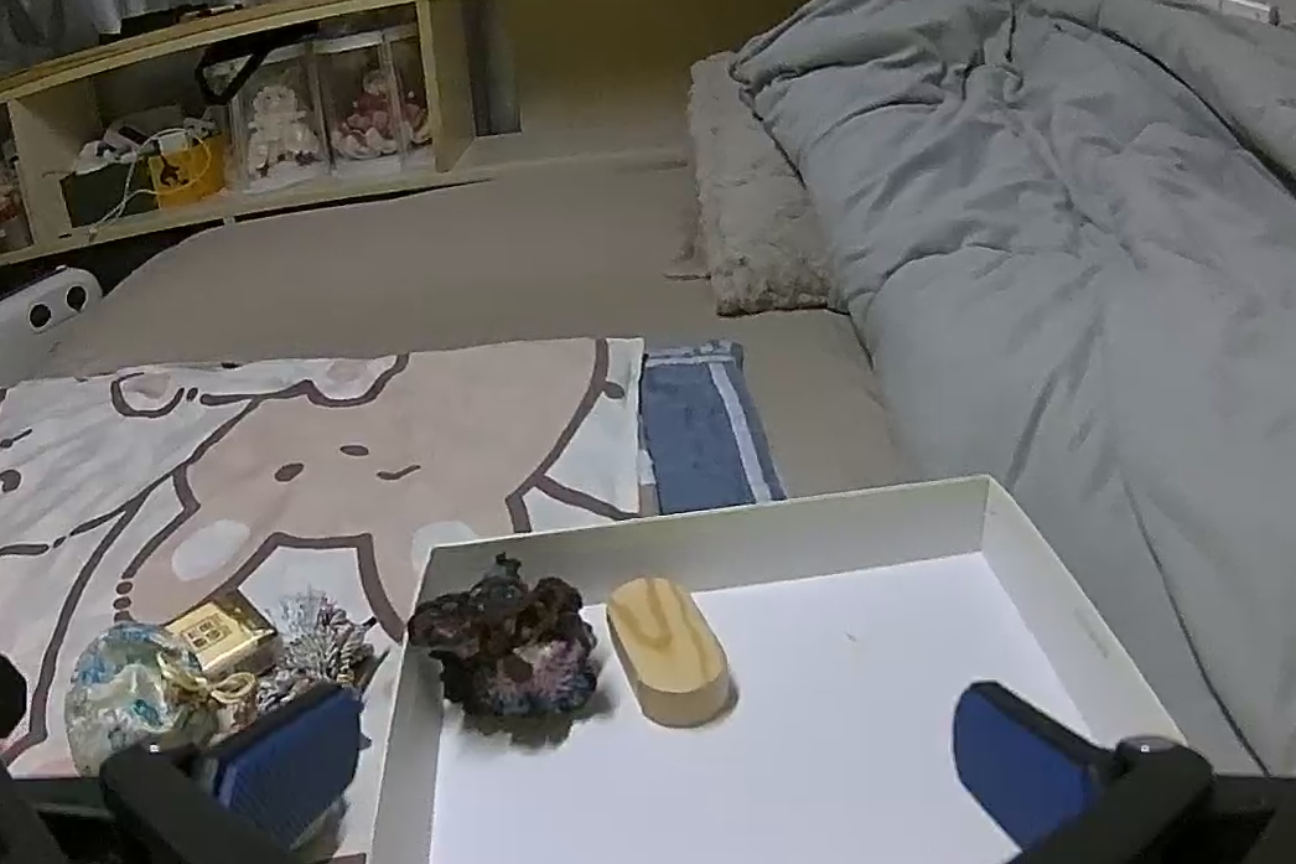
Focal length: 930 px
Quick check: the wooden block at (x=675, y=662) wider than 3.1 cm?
yes
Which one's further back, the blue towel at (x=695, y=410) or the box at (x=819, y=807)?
blue towel
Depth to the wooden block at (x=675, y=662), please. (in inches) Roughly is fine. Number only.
17
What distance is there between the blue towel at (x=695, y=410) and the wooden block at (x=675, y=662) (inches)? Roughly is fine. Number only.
11
